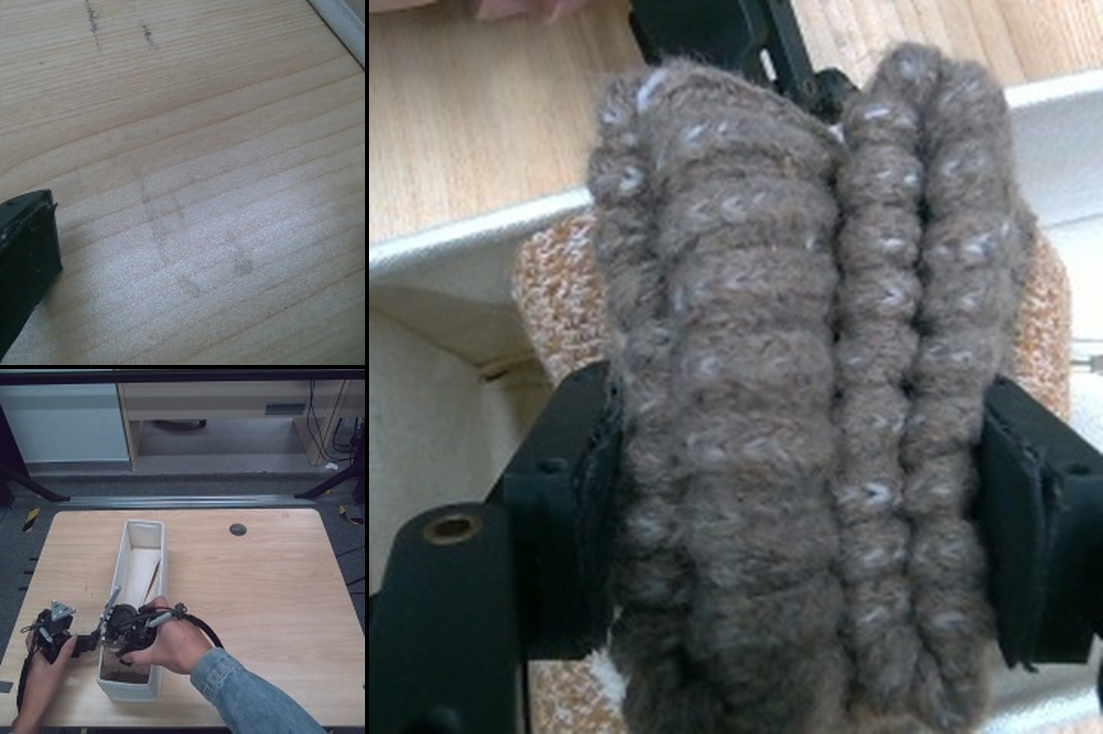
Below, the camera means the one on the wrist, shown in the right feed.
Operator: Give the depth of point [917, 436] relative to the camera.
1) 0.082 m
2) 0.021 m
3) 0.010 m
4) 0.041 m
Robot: 1) 0.082 m
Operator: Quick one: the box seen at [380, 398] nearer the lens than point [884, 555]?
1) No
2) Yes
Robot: 1) No
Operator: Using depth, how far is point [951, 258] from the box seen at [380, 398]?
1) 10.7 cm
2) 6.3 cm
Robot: 1) 10.7 cm
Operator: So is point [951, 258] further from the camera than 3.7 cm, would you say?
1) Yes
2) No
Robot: 1) Yes
